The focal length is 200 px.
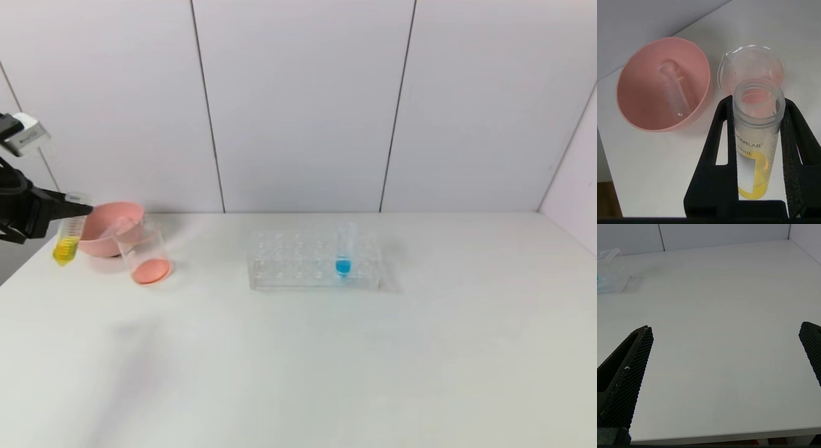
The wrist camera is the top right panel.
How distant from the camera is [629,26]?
367mm

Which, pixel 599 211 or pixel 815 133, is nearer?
pixel 815 133

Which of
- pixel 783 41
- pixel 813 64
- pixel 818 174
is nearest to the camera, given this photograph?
pixel 818 174

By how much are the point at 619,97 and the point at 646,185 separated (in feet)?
0.505

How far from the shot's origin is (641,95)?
36.0cm

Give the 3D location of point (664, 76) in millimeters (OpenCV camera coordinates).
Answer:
(-77, -63, 373)

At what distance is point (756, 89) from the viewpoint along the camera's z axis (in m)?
0.119

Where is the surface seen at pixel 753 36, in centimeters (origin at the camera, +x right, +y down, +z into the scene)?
(8.3, -14.2, 36.6)

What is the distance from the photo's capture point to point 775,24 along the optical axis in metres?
0.357

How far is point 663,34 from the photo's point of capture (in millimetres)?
414

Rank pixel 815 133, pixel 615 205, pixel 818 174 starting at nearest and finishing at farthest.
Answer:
pixel 818 174
pixel 815 133
pixel 615 205

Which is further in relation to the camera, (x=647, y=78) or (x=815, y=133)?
(x=647, y=78)

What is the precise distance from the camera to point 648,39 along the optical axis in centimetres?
40.9

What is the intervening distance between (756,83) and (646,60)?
276mm

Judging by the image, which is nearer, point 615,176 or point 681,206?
point 681,206

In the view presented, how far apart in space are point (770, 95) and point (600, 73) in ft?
1.335

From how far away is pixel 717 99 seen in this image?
0.360 meters

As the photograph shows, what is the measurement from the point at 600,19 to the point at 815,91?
14.09 inches

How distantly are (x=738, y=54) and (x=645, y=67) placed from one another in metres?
0.173

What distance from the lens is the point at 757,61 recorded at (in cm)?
26.4

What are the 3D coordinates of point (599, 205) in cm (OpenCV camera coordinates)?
(-61.5, 53.0, 124.2)

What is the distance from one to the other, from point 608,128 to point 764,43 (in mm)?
338

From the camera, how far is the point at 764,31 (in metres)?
0.361
